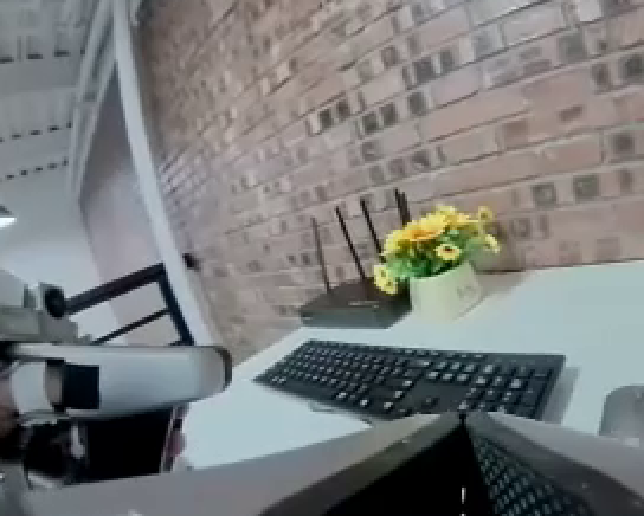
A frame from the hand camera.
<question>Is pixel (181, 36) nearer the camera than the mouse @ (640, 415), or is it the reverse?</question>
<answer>the mouse @ (640, 415)</answer>
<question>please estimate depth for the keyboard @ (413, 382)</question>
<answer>14.6in</answer>
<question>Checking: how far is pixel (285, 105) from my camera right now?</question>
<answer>40.6in</answer>
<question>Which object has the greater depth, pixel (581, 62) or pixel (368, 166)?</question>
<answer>pixel (368, 166)</answer>
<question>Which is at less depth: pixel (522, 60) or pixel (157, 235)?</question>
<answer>pixel (522, 60)</answer>
